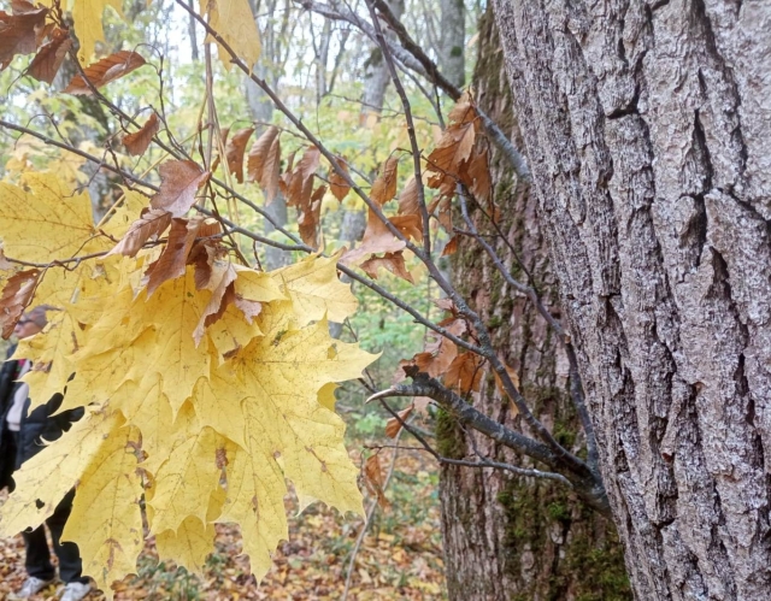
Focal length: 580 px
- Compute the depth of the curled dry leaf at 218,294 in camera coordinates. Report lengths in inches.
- 16.6 in.
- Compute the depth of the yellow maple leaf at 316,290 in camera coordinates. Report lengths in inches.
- 18.2 in.
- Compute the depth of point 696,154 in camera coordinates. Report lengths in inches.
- 14.7 in.
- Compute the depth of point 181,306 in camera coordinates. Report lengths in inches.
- 18.3 in.
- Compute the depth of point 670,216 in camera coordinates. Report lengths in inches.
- 15.3 in.
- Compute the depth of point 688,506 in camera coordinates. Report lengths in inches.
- 15.9 in.
